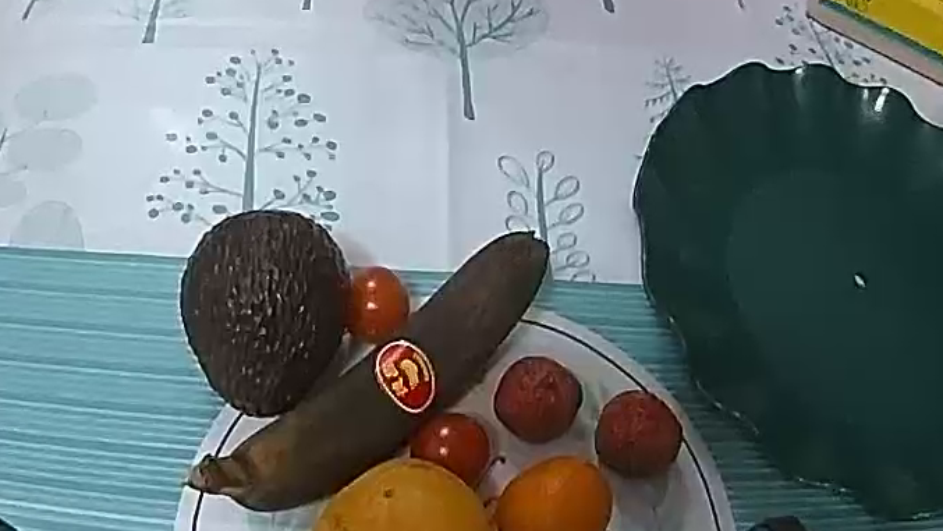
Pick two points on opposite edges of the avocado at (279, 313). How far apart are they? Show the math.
Actual size ≈ 5.5 cm
Opposite edges: (181, 313), (344, 313)
Size in pixels = 344 - 181 = 163 px
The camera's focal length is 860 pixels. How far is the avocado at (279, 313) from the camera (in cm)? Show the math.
Depth = focal length × actual size / size in pixels = 860 × 5.5 / 163 = 29.0 cm
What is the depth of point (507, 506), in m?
0.27
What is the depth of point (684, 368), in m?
0.33
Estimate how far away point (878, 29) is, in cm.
43.5
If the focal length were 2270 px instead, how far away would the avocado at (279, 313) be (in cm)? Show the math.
Depth = focal length × actual size / size in pixels = 2270 × 5.5 / 163 = 76.6 cm
